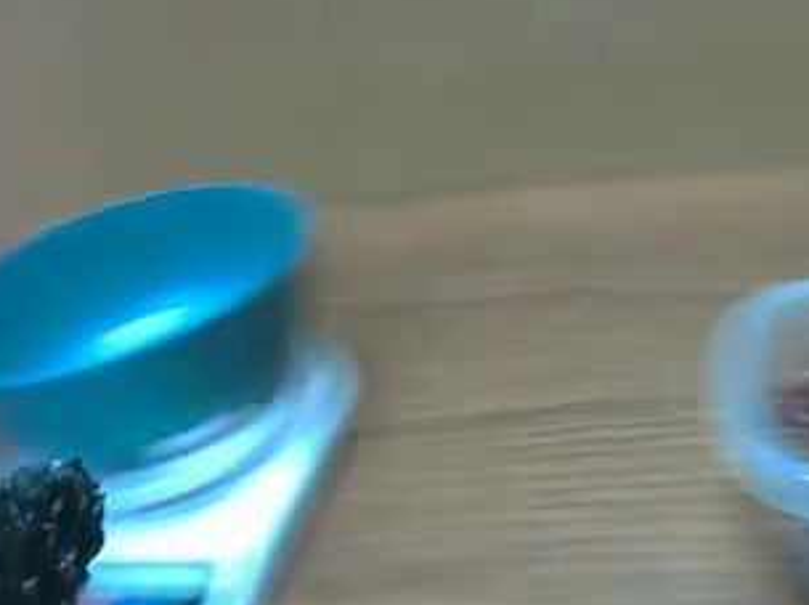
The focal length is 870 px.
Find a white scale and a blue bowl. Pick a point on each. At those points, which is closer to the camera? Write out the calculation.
White scale: at (205, 510), depth: about 35.0 cm
Blue bowl: at (123, 325), depth: about 44.9 cm
Compare the depths: 35.0 < 44.9
Answer: white scale
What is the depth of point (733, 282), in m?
0.488
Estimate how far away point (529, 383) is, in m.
0.433
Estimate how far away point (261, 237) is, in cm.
44.6
